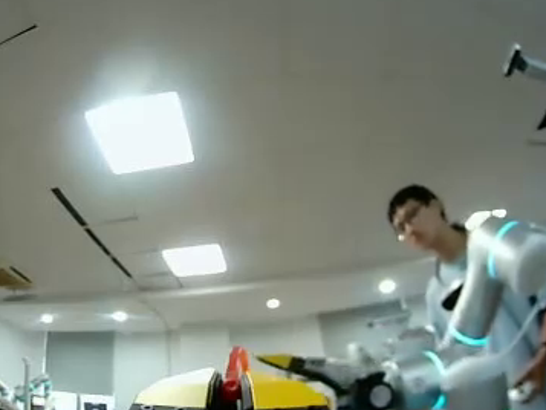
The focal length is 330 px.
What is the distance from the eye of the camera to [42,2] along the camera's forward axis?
41.29 inches

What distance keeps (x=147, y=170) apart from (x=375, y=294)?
4190 mm

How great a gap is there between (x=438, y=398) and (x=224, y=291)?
375.0 cm

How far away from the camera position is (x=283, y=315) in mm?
5074

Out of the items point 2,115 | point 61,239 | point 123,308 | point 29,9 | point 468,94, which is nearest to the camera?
point 29,9

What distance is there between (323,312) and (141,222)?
365.9 cm

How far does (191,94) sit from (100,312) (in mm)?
3850

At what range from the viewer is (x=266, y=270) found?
3.832 metres

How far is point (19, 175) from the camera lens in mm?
1903

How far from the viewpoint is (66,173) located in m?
2.029

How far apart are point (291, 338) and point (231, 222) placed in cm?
298.3

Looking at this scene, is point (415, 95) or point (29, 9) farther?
point (415, 95)

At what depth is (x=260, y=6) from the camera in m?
1.396

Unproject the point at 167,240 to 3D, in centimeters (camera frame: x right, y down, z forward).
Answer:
(-101.1, 34.0, 298.7)

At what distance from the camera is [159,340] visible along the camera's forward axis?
4923mm

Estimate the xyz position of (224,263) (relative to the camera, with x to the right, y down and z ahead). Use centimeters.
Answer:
(-53.6, 64.9, 350.7)

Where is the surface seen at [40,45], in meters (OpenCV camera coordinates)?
(-1.183, -0.891, 1.233)

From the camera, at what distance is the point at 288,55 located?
1.665m

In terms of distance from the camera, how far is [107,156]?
6.362ft

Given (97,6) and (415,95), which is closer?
(97,6)

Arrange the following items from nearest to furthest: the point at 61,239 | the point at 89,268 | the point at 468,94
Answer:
1. the point at 468,94
2. the point at 61,239
3. the point at 89,268

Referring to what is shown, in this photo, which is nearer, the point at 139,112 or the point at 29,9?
the point at 29,9

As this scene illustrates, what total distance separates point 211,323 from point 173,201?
3223 millimetres
